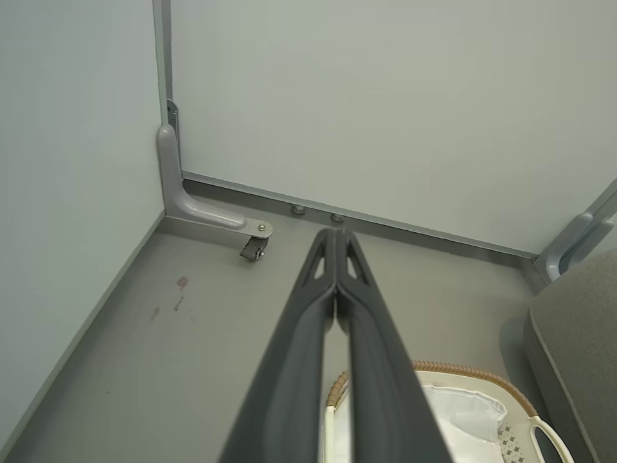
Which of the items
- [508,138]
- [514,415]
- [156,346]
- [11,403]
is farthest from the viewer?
[508,138]

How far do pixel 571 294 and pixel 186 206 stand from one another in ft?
2.31

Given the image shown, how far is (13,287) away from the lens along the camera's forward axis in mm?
295

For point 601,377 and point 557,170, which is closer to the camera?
point 601,377

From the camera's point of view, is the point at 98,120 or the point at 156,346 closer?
the point at 98,120

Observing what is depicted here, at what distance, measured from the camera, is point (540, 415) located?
0.54m

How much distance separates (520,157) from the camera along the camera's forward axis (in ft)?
2.02

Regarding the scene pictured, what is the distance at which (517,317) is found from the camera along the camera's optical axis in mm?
712

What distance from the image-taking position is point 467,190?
67.8 centimetres

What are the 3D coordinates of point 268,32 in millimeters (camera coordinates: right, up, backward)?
(-66, 332, -506)

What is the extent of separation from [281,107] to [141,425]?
55.8cm

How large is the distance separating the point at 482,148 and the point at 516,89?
12.1cm

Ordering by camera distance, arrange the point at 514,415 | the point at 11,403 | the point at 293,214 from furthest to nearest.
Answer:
the point at 293,214 → the point at 514,415 → the point at 11,403

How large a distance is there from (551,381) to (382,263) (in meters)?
0.39

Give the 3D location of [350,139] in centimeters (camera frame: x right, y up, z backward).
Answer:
(8.8, 18.9, -62.3)

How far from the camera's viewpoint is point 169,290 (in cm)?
59.1

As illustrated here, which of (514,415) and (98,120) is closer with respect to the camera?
(98,120)

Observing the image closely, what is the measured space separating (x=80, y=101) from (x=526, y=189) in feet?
2.64

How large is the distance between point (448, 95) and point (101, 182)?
1.873 ft

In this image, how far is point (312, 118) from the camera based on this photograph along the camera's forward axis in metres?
0.60

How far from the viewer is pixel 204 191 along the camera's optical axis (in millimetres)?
803

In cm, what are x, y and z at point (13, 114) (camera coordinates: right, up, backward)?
(-23.7, 9.4, -24.8)

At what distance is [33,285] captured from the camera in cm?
32.1
